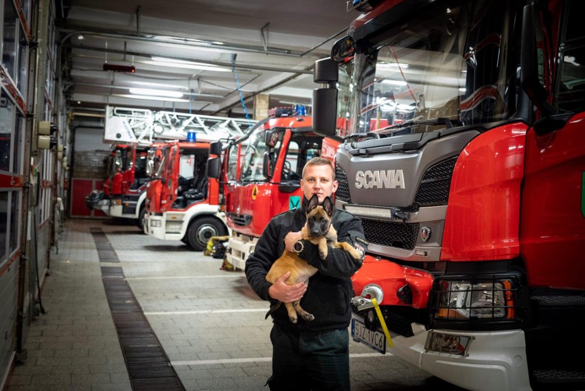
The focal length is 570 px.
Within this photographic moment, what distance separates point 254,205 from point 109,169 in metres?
17.8

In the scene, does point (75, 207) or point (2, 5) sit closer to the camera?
point (2, 5)

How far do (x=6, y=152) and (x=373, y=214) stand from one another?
2969 mm

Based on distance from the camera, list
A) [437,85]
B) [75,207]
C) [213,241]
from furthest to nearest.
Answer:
[75,207], [213,241], [437,85]

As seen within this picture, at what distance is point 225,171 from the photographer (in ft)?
38.9

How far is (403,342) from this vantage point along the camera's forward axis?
12.8ft

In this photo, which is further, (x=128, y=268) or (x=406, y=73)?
(x=128, y=268)

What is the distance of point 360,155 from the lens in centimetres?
466

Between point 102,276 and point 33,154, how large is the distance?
5240 millimetres

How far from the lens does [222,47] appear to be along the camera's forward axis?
13547mm

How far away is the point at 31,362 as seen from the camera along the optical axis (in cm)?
546

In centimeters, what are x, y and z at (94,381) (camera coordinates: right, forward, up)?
(-174, 496, -163)

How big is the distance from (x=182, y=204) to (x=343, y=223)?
12.6m

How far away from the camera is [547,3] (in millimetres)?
3455

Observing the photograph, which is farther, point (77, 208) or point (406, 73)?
point (77, 208)

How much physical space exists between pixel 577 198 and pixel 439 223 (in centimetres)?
86

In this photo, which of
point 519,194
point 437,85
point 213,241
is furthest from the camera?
point 213,241

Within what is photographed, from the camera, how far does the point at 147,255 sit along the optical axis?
1442 centimetres

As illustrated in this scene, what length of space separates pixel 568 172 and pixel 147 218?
1362cm

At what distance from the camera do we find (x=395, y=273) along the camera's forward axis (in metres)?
3.89

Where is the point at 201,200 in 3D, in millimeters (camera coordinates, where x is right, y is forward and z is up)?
(-2408, 14961, -127)

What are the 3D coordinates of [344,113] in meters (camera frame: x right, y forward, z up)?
(0.51, 5.60, 0.82)

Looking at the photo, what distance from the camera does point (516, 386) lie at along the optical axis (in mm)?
3312
